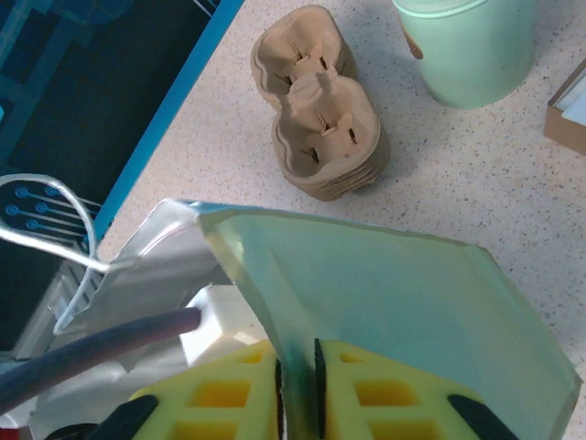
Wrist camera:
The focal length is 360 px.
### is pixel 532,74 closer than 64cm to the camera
yep

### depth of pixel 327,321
10.8cm

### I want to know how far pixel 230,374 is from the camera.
7.2cm

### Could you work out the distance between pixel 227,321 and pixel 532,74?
39.4cm

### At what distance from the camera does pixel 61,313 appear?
68.8cm

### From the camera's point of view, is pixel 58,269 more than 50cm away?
yep

